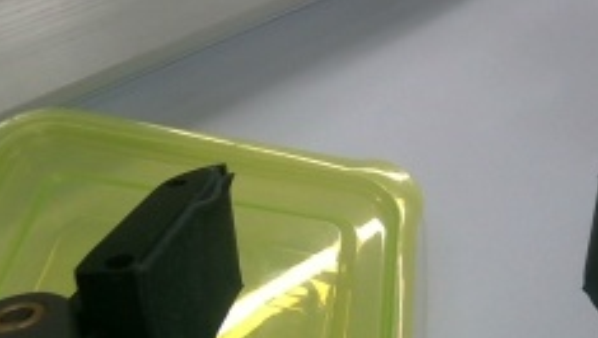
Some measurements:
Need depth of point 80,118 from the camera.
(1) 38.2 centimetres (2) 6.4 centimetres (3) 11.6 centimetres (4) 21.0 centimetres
4
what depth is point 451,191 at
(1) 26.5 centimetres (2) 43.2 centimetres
1
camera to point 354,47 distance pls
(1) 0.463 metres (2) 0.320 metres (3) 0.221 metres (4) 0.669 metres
2
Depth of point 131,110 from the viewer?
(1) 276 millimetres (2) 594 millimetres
1
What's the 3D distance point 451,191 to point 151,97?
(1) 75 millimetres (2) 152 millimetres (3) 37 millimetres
2
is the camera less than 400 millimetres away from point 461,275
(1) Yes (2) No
1
